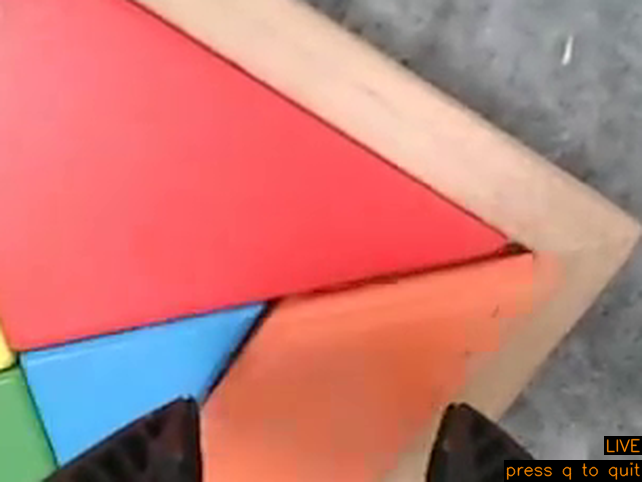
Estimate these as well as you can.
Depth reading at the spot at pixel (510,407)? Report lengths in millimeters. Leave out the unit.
141
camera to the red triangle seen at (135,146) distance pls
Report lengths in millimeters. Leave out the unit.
120
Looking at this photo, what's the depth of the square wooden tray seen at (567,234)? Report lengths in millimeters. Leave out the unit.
124
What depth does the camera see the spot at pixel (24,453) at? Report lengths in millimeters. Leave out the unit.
132
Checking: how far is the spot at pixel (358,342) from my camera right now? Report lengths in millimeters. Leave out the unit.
129
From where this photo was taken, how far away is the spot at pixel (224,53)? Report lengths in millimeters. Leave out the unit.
117
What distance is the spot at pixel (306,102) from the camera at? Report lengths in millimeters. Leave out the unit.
119
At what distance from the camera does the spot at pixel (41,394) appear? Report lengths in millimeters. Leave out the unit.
130
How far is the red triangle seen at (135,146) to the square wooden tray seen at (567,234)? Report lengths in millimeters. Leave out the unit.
56
